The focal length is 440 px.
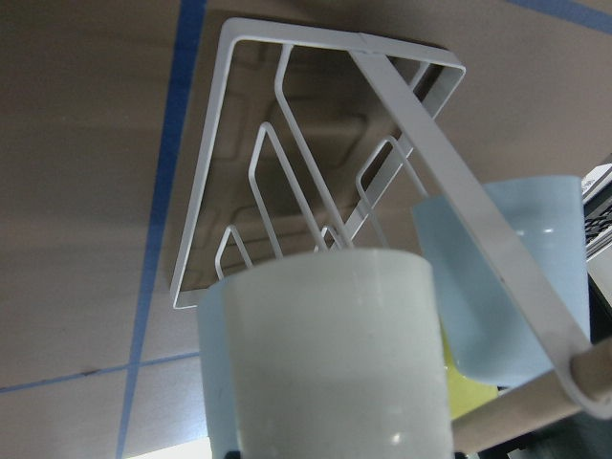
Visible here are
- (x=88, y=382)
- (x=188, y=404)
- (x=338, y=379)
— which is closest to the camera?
(x=338, y=379)

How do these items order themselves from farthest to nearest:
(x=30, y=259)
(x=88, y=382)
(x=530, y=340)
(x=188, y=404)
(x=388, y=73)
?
1. (x=188, y=404)
2. (x=88, y=382)
3. (x=30, y=259)
4. (x=388, y=73)
5. (x=530, y=340)

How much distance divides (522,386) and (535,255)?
0.058m

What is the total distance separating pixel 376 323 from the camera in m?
0.114

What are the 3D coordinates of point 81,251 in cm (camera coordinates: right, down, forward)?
(-13.7, 1.4, 26.9)

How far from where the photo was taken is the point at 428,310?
12.9 cm

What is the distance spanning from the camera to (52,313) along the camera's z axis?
312 millimetres

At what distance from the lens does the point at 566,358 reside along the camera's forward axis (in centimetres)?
12.8

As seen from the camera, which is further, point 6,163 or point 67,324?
point 67,324

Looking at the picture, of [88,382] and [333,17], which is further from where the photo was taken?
[88,382]

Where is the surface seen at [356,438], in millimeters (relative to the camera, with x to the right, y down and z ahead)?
(12, 50, 106)

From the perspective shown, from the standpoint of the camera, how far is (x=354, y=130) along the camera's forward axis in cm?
26.2

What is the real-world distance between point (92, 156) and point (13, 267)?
0.100 metres

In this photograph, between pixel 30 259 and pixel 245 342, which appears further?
pixel 30 259

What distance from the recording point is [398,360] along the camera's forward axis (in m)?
0.114

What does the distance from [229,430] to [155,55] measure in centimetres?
15.5

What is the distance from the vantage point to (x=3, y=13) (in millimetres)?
154

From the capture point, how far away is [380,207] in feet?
1.135

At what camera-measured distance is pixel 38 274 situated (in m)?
0.274

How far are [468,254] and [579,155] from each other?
0.924 feet

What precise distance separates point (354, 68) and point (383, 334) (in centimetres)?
15.6

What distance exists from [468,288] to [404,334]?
80mm

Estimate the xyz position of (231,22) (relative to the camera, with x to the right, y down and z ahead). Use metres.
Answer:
(-0.031, -0.085, 0.183)
